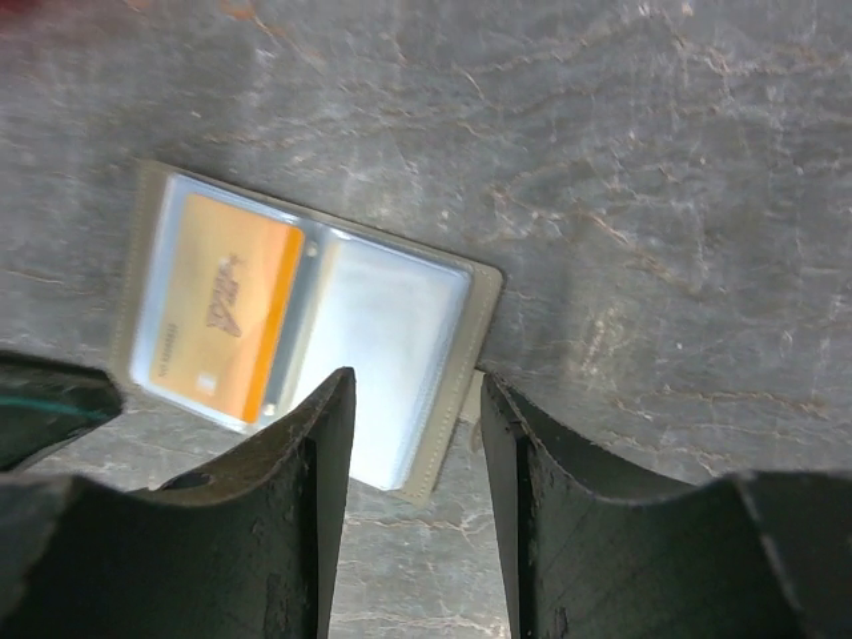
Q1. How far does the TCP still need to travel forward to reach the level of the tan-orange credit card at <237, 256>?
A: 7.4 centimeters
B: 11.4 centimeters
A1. A

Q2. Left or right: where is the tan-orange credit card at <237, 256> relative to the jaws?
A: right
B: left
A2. B

